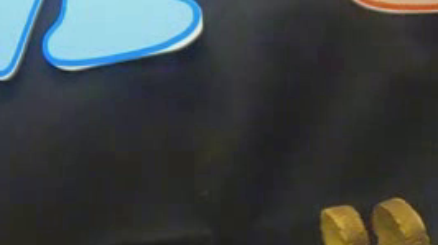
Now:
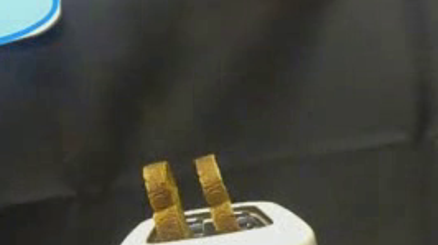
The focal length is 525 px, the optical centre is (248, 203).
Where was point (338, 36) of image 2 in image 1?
out of view
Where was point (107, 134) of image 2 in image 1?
[248, 166]
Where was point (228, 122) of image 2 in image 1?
[374, 157]
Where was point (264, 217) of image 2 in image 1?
out of view
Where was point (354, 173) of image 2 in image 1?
out of view
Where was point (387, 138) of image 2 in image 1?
out of view
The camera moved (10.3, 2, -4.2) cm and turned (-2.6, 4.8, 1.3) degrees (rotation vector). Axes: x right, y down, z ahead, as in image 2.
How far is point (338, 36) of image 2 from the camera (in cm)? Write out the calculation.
In image 1: out of view, so can't triangulate
Depth ~ 50.8 cm
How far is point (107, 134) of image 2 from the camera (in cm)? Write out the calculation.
In image 1: (248, 166)
Lens distortion: too large to triangulate
Depth ~ 50.0 cm
